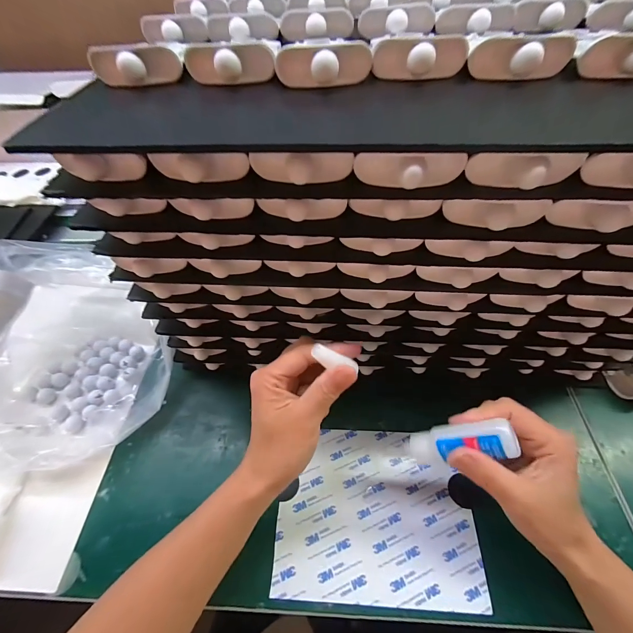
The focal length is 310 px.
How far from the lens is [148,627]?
225mm

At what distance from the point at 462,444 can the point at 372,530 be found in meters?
0.127

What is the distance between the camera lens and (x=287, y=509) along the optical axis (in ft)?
0.957

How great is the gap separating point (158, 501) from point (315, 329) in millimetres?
221

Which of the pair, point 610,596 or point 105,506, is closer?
point 610,596

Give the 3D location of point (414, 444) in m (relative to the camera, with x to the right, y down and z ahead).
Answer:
(0.077, 0.101, 0.247)

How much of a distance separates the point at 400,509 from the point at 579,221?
0.879 ft

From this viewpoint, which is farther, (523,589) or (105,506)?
(105,506)

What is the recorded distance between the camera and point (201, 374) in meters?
0.398

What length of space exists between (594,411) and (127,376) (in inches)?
20.54

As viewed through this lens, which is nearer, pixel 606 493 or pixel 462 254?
pixel 462 254

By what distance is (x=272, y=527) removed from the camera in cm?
28.3

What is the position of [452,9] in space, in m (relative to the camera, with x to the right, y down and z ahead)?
(0.104, -0.233, 0.238)

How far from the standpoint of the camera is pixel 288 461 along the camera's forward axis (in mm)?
224

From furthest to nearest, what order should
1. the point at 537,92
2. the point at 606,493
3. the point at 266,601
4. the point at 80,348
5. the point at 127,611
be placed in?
the point at 80,348 > the point at 606,493 > the point at 266,601 > the point at 127,611 > the point at 537,92

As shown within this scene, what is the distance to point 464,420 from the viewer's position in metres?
0.237

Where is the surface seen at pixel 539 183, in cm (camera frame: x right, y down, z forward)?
(11.3, -6.8, 15.9)

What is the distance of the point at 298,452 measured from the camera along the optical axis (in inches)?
8.82

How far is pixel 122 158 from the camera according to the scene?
0.609 ft

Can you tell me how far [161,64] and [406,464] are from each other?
0.382m

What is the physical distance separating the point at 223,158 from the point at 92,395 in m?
0.322

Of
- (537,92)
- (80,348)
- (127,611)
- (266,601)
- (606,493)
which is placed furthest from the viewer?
(80,348)

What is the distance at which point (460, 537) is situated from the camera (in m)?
0.275
